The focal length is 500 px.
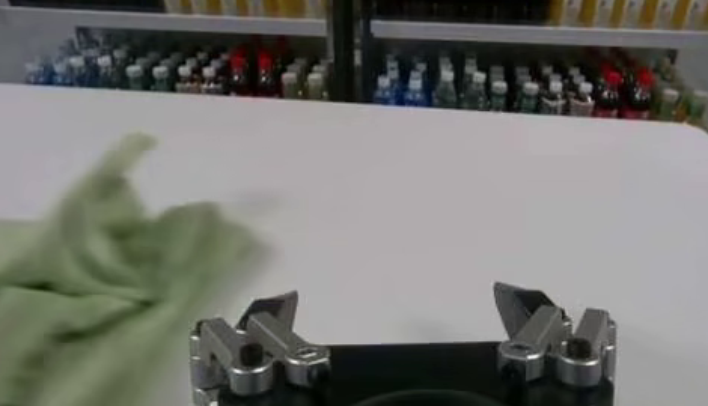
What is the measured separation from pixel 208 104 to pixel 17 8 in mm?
1067

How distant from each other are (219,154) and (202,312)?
207 mm

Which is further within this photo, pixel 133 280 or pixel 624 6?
pixel 624 6

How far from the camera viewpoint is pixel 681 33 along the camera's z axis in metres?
1.11

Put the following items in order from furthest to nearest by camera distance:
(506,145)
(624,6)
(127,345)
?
(624,6), (506,145), (127,345)

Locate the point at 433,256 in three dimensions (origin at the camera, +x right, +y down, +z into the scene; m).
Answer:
(0.059, 0.039, 0.365)

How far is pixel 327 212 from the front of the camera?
1.359 ft

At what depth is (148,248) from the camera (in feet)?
1.23

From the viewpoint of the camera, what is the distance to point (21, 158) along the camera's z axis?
49.4cm

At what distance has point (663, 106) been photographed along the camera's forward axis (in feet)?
3.95

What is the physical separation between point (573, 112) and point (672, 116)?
257mm

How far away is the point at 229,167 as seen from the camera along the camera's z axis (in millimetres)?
476

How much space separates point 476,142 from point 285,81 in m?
0.91

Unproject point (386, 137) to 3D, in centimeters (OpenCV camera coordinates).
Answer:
(3.4, -6.8, 51.9)

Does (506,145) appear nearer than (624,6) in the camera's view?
Yes

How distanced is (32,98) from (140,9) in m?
0.77

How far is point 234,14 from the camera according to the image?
49.48 inches

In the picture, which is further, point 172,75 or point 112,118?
point 172,75

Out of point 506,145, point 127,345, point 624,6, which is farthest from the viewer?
point 624,6

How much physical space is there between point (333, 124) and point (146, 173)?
19.4cm

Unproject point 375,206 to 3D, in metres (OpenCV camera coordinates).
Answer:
(0.019, 0.003, 0.418)

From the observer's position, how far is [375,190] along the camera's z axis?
17.33 inches

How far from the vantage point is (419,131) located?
527 mm
